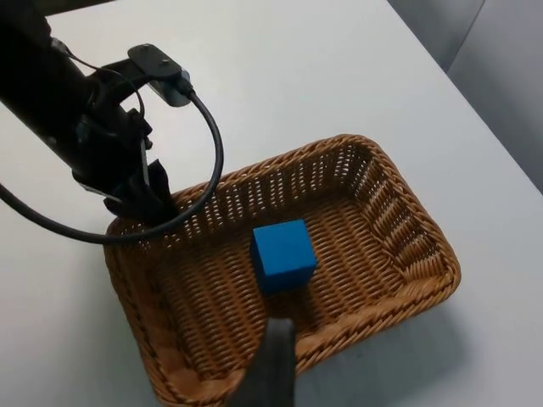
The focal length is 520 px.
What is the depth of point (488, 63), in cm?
69.8
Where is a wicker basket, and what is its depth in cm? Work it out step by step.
Position in the image: (197, 309)
Endpoints: (135, 337), (415, 198)
Size in the image = √((415 - 135)² + (337 - 198)²) = 313 px
Physical size ≈ 29.9 cm
Distance from the camera = focal length · physical size / size in the image = 520 · 29.9 / 313 = 49.7 cm
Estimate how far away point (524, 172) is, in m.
0.697
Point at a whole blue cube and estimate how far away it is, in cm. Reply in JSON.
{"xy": [283, 258], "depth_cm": 47.7}
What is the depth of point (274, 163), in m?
0.527
